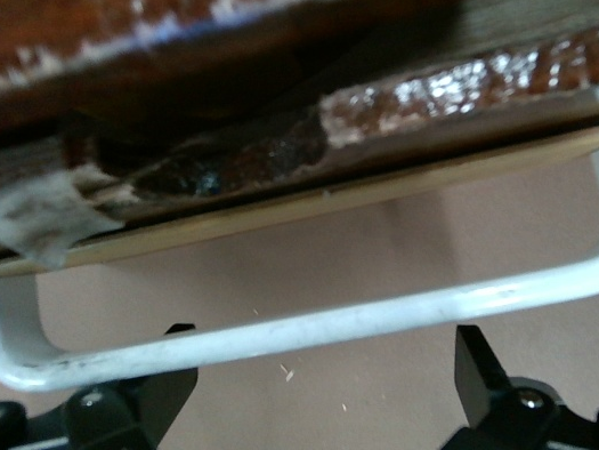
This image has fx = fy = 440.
What is the Euclidean distance from the gripper fingertips to the handle? I need it in inches. Digits only.
Answer: 3.6
